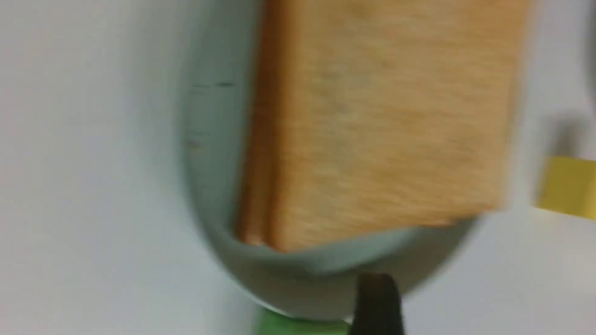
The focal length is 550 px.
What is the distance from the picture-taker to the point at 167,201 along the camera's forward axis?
21.4 centimetres

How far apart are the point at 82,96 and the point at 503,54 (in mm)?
164

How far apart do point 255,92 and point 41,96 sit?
74 millimetres

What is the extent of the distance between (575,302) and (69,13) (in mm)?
377

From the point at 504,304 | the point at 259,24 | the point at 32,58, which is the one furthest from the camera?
the point at 504,304

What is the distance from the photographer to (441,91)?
0.22 metres

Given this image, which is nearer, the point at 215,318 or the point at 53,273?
the point at 53,273

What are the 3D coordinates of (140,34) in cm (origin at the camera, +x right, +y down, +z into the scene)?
(-5.5, -4.7, 19.6)

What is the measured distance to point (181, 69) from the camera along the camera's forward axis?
20.6 cm

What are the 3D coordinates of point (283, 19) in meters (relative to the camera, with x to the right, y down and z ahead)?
(-0.005, -0.050, 0.188)

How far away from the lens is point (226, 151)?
22.0cm

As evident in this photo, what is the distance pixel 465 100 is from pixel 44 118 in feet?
0.52

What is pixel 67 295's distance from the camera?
200 mm

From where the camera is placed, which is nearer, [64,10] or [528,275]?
[64,10]

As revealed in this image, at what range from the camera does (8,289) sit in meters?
0.19

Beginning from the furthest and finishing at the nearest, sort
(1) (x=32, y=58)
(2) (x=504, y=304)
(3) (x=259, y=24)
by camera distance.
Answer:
(2) (x=504, y=304)
(3) (x=259, y=24)
(1) (x=32, y=58)

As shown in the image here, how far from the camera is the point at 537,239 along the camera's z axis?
0.36m

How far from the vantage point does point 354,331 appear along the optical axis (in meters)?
0.09

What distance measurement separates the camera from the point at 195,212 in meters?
0.20

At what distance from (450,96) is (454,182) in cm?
3.8

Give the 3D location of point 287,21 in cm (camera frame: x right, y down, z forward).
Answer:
(-0.3, -4.9, 18.8)

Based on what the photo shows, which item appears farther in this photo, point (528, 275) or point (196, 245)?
point (528, 275)

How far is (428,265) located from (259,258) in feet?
0.31
